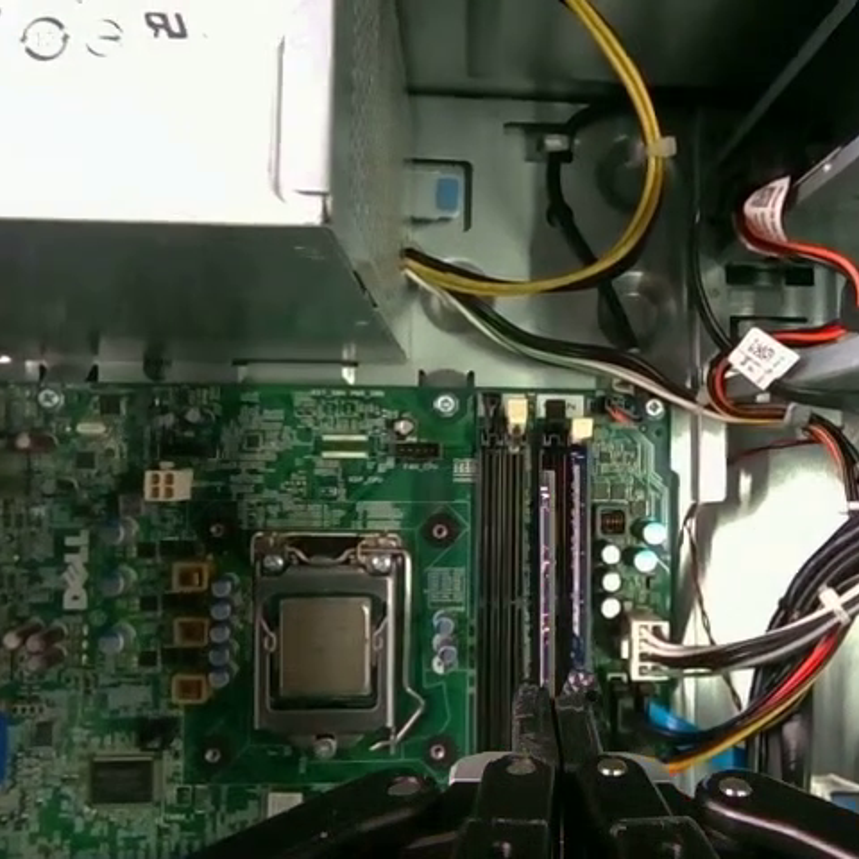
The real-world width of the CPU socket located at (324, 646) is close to 47 millimetres.
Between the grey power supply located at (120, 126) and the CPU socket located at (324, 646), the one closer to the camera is the grey power supply.
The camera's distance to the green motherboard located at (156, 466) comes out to 238 millimetres.
